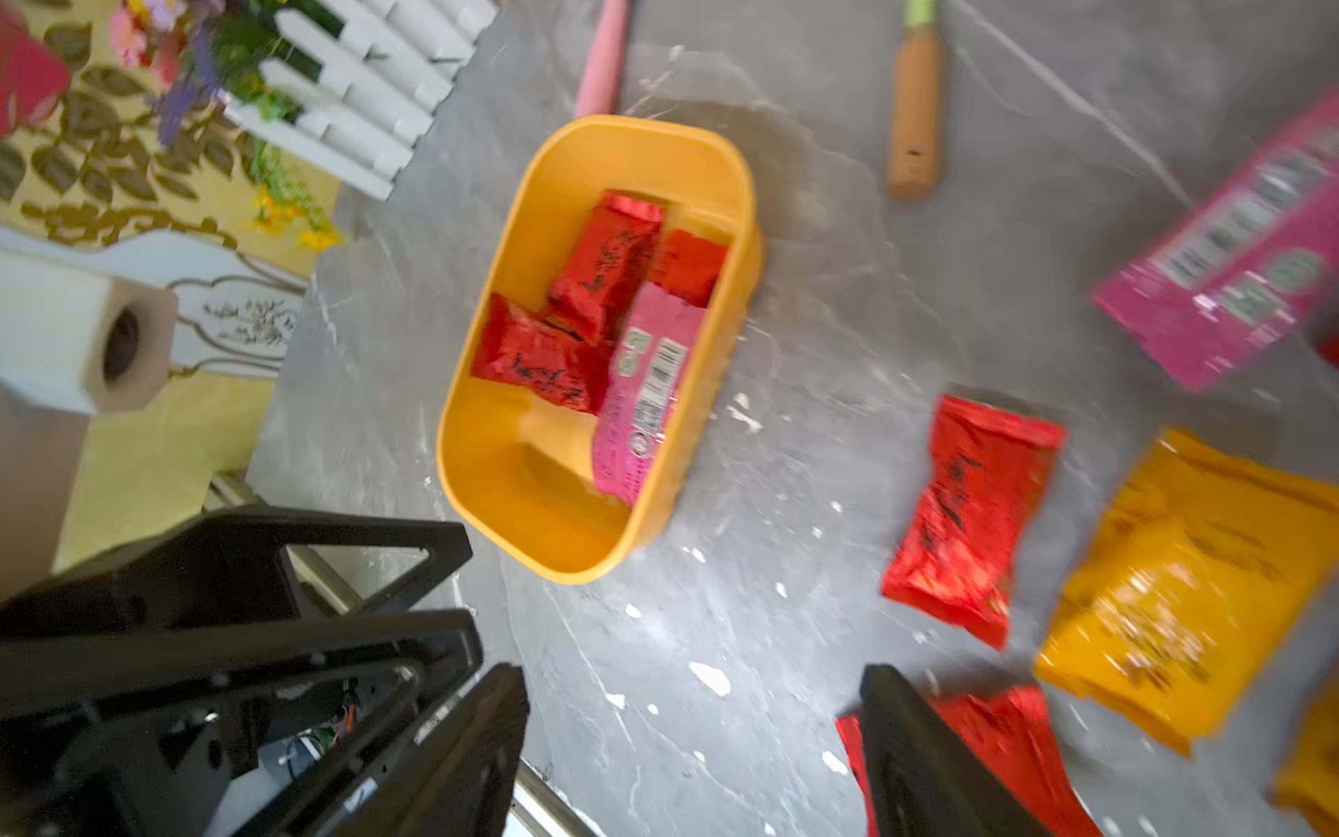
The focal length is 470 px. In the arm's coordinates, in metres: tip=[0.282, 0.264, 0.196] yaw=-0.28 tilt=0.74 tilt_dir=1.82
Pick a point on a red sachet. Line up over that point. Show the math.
Red sachet: pixel (992, 448)
Going straight down, the gripper lands at: (822, 569)
Error right in the image ≈ 0.081 m
Error up in the image ≈ 0.058 m
Image right, in the arm's axes = (cos(yaw), sin(yaw)) = (cos(-0.28), sin(-0.28)) = (0.961, -0.276)
Image up, in the arm's axes = (-sin(yaw), cos(yaw)) = (0.276, 0.961)
Move = error right × image right + error up × image up = 0.081 × (0.961, -0.276) + 0.058 × (0.276, 0.961) = (0.094, 0.033) m
New position = tip + move = (0.282, 0.264) + (0.094, 0.033) = (0.376, 0.297) m
Length of the move = √(0.094² + 0.033²) = 0.100 m
Lined up to begin with (within 0.02 m)? 0.100 ≥ 0.02, so no
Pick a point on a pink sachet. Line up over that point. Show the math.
Pink sachet: pixel (662, 326)
Going straight down, the gripper lands at: (822, 569)
Error right in the image ≈ -0.073 m
Error up in the image ≈ 0.125 m
Image right, in the arm's axes = (cos(yaw), sin(yaw)) = (cos(-0.28), sin(-0.28)) = (0.961, -0.276)
Image up, in the arm's axes = (-sin(yaw), cos(yaw)) = (0.276, 0.961)
Move = error right × image right + error up × image up = -0.073 × (0.961, -0.276) + 0.125 × (0.276, 0.961) = (-0.036, 0.140) m
New position = tip + move = (0.282, 0.264) + (-0.036, 0.140) = (0.246, 0.404) m
Length of the move = √((-0.036)² + 0.140²) = 0.145 m
Lined up to begin with (within 0.02 m)? 0.145 ≥ 0.02, so no
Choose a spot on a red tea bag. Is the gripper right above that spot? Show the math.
Red tea bag: pixel (593, 291)
Going straight down, the gripper lands at: (822, 569)
Error right in the image ≈ -0.132 m
Error up in the image ≈ 0.160 m
Image right, in the arm's axes = (cos(yaw), sin(yaw)) = (cos(-0.28), sin(-0.28)) = (0.961, -0.276)
Image up, in the arm's axes = (-sin(yaw), cos(yaw)) = (0.276, 0.961)
Move = error right × image right + error up × image up = -0.132 × (0.961, -0.276) + 0.160 × (0.276, 0.961) = (-0.083, 0.190) m
New position = tip + move = (0.282, 0.264) + (-0.083, 0.190) = (0.199, 0.454) m
Length of the move = √((-0.083)² + 0.190²) = 0.207 m
Lined up (within 0.02 m)? 0.207 ≥ 0.02, so no
